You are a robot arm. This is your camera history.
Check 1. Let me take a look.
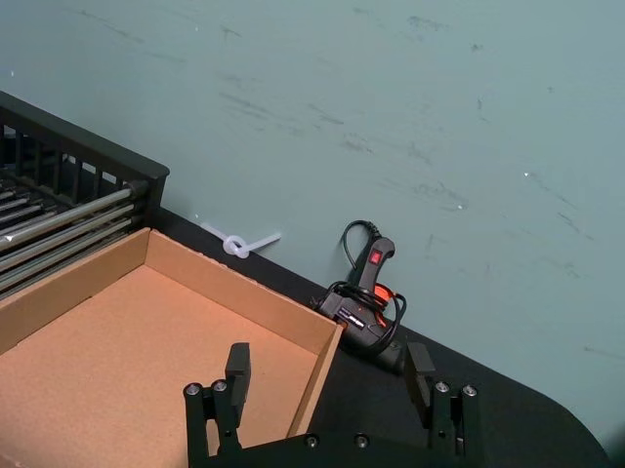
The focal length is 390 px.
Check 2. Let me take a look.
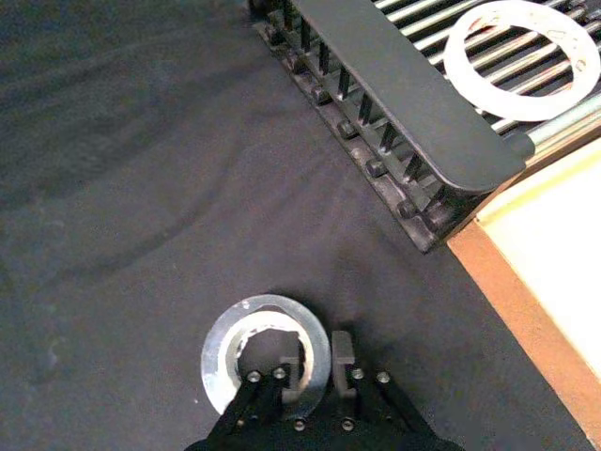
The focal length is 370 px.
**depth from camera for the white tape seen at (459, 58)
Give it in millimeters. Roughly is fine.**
232 mm.

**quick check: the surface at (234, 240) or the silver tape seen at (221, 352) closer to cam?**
The silver tape seen at (221, 352).

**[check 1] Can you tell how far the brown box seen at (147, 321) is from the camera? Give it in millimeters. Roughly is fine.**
310 mm.

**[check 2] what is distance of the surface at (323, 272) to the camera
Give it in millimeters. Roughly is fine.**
207 mm.

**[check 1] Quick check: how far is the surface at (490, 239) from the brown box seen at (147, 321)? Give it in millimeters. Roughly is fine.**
320 mm.

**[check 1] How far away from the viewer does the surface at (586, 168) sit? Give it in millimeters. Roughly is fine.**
328 mm.

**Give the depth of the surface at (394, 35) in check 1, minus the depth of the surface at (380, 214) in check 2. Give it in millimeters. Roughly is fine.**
116 mm.

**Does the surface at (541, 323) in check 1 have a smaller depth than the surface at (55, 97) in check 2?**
No.

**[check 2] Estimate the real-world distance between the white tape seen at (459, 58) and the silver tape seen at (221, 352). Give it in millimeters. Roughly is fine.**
224 mm.

